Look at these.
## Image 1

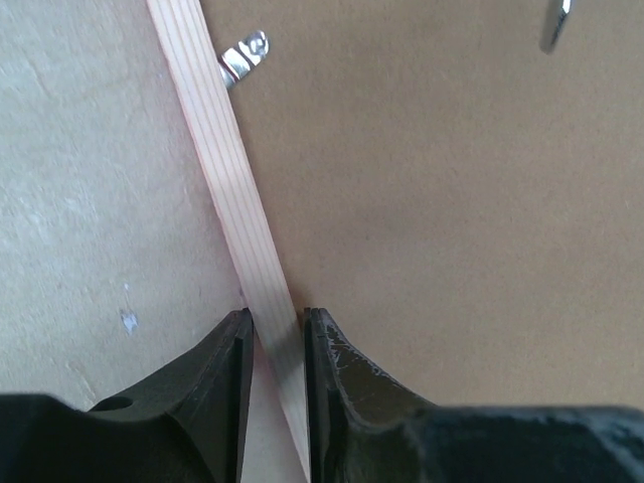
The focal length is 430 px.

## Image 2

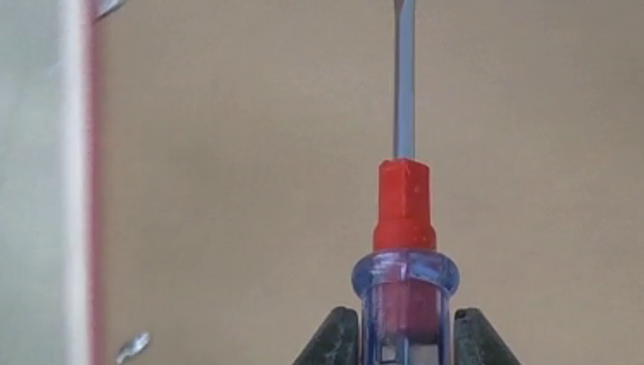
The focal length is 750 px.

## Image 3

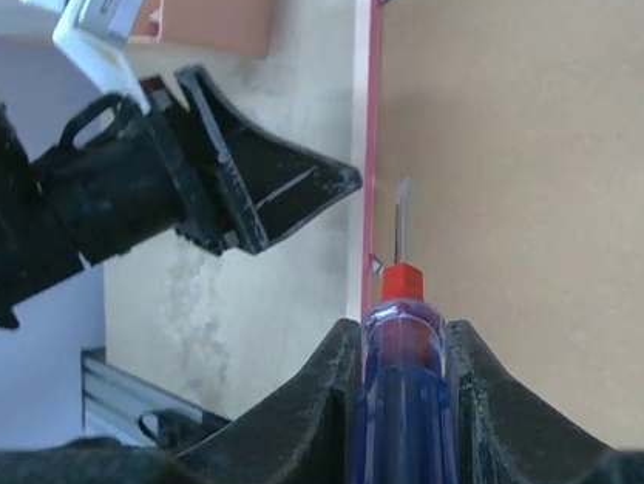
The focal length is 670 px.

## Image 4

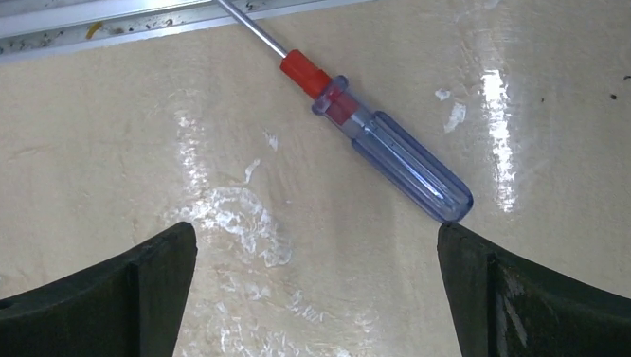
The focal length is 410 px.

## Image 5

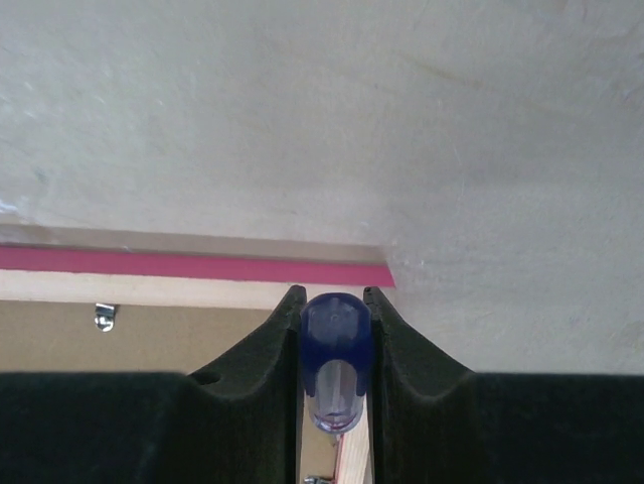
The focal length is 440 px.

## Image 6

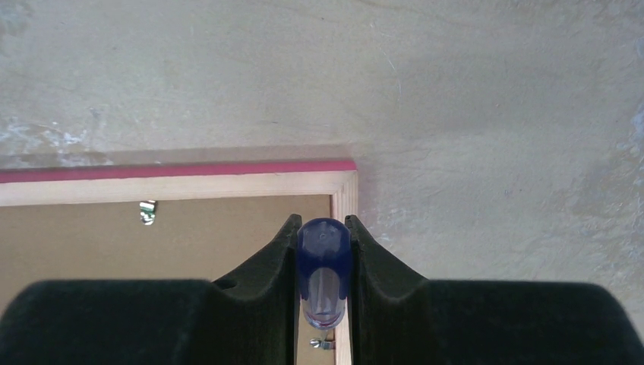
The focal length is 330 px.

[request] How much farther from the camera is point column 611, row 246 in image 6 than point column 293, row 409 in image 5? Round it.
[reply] 0.13m
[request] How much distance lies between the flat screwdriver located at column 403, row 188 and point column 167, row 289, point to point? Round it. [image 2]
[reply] 0.25m
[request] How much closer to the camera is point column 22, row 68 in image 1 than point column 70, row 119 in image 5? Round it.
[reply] 0.05m
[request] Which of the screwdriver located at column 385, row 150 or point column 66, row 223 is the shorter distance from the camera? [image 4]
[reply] the screwdriver located at column 385, row 150
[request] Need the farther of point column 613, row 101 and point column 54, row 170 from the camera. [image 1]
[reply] point column 613, row 101
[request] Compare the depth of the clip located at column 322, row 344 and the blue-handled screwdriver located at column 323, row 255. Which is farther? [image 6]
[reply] the clip
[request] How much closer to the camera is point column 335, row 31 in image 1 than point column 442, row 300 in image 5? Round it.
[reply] 0.07m
